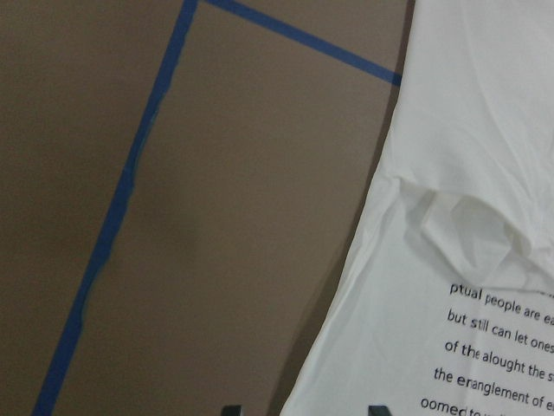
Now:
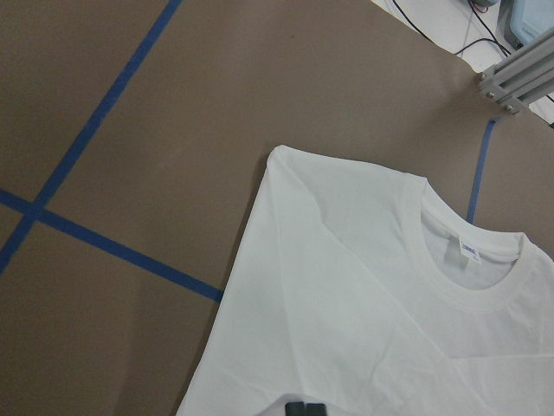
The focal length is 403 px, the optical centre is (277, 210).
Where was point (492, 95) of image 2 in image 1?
out of view
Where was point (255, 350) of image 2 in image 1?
[441, 132]
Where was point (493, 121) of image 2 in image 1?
out of view
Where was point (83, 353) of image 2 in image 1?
[279, 133]
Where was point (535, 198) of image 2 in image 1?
out of view
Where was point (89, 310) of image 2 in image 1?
[276, 91]
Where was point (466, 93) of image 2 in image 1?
out of view
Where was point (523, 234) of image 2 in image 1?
out of view
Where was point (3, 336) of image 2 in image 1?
[201, 117]
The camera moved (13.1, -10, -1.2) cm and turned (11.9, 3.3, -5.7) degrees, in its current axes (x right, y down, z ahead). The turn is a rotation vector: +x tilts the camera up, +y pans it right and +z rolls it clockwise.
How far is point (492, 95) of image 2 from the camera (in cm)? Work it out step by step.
Same point in image 1: out of view, so can't triangulate
Depth by eye ≈ 52.0 cm
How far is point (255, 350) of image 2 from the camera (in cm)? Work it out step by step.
Same point in image 1: (441, 132)
Lens distortion: small
Without the rotation = (441, 132) rotated by (-11.9, -3.3, 5.7) degrees = (415, 232)
Parallax in x = 415 - 255 = 160 px
Pixels from centre = 415 - 277 = 138 px
Depth = (focal length × move right - pixels from centre × move ahead) / parallax = (403 × 13.1 - 138 × (-1.2)) / 160 = (5279.3 - (-165.6)) / 160 = 5444.9 / 160 = 34.0 cm
